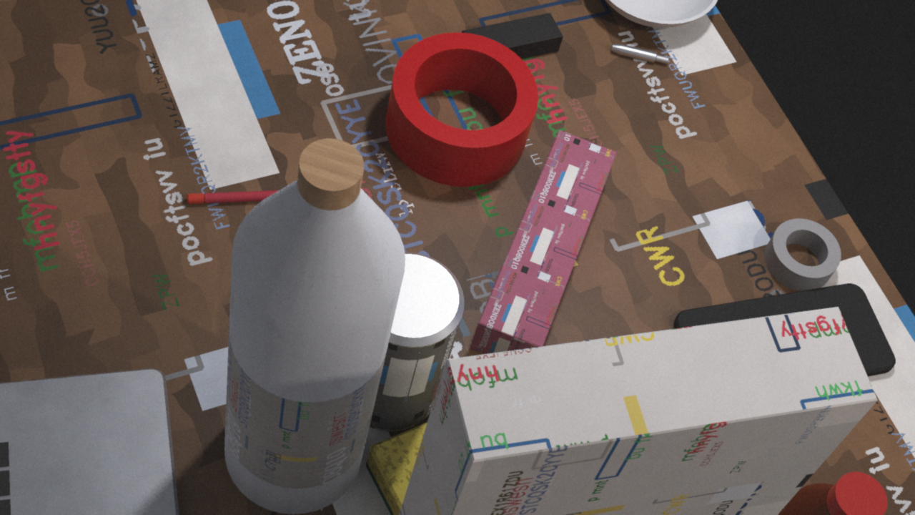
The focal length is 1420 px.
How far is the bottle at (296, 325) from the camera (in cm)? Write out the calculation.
Real size ≈ 8.5 cm
Endpoints: (229, 323), (391, 329)
Size in the image = sqrt((391 - 229)^2 + (329 - 323)^2) = 162 px
Depth = focal length * real size / size in the image = 1420 * 8.5 / 162 = 74.5 cm
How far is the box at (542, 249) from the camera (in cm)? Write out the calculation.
Real size ≈ 4.5 cm
Endpoints: (513, 238), (574, 262)
Size in the image = sqrt((574 - 513)^2 + (262 - 238)^2) = 66 px
Depth = focal length * real size / size in the image = 1420 * 4.5 / 66 = 96.8 cm
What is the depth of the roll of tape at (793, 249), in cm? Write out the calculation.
Real size ≈ 5.0 cm
Endpoints: (773, 235), (831, 274)
Size in the image = sqrt((831 - 773)^2 + (274 - 235)^2) = 70 px
Depth = focal length * real size / size in the image = 1420 * 5.0 / 70 = 101.4 cm
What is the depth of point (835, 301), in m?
1.035
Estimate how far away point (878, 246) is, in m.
1.929
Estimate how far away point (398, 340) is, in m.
0.833
